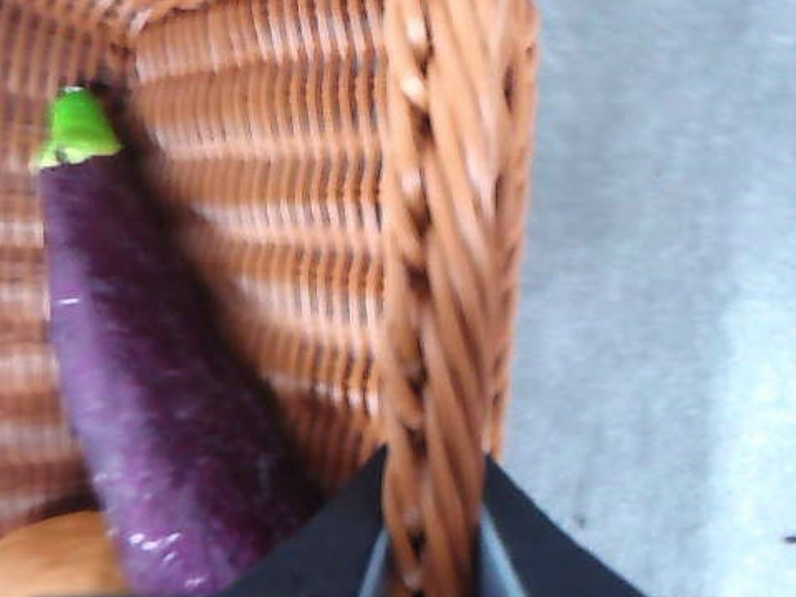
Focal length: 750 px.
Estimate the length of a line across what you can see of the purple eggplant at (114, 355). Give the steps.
Actual size ~ 3.8 cm
Endpoints: (62, 383), (208, 305)
Size in pixels = sqrt((208 - 62)**2 + (383 - 305)**2) = 166 px
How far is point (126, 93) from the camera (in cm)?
20.6
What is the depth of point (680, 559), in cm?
20.4
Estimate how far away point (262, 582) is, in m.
0.082
